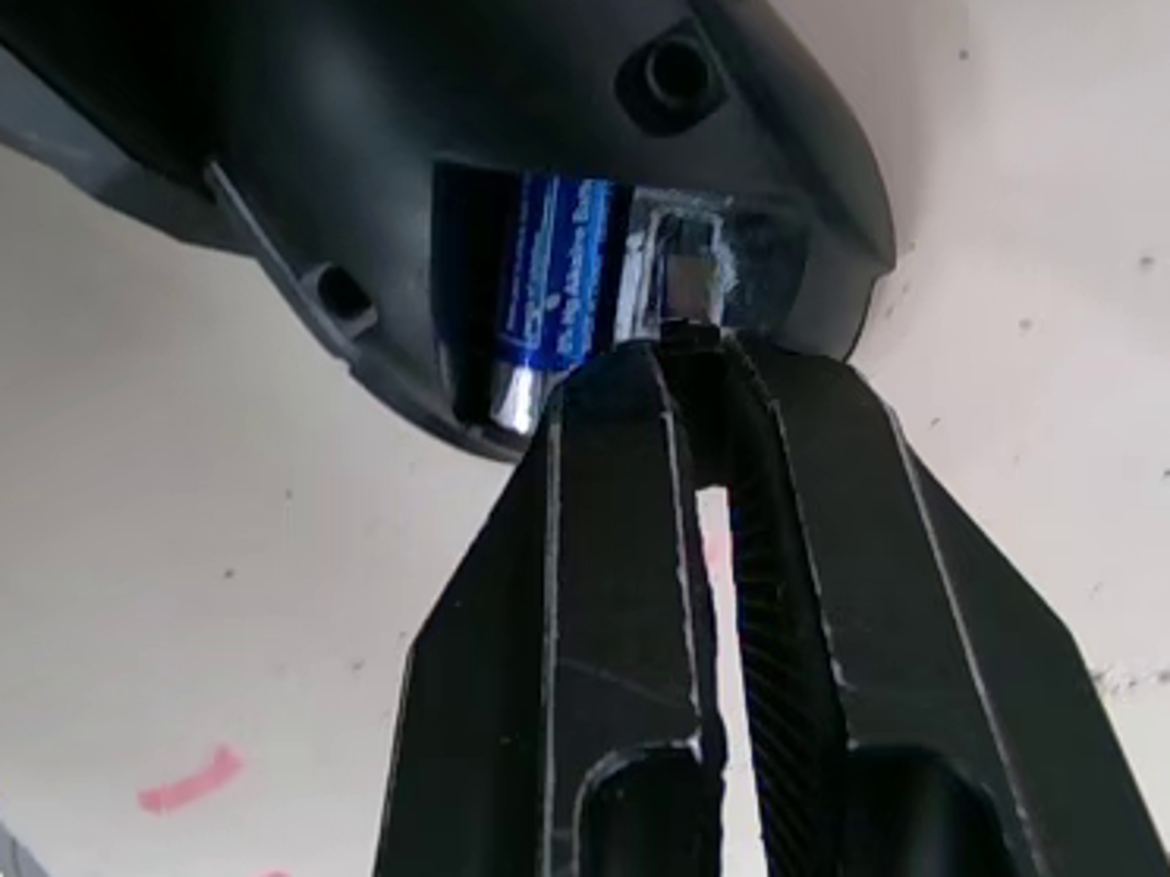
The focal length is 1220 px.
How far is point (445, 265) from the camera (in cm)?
12.4
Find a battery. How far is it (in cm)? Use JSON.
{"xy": [551, 287], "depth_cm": 12.4}
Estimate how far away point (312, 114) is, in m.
0.121
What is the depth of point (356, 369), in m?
0.133
